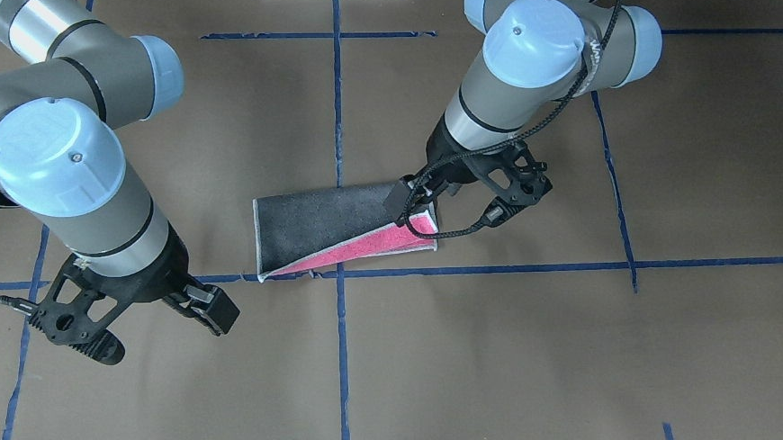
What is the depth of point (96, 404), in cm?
75.5
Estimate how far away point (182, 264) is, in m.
0.572
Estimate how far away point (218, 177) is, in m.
0.885
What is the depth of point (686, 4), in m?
1.058
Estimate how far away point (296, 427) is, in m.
0.752
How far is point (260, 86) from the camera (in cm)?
95.2
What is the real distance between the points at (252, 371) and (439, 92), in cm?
49.2
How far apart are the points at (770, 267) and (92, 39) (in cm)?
89.2
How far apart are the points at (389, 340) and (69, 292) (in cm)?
42.1
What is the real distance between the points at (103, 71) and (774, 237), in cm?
88.6
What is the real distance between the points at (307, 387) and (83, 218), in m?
0.419
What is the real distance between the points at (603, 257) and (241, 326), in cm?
49.9
